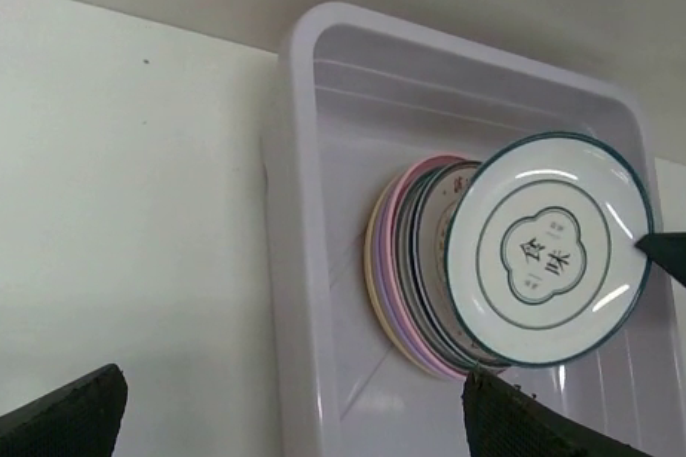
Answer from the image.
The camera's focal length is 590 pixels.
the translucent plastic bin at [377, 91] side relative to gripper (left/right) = right
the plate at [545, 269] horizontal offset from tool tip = right: 186 millimeters
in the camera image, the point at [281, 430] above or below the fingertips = below
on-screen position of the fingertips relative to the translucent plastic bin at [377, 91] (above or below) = below
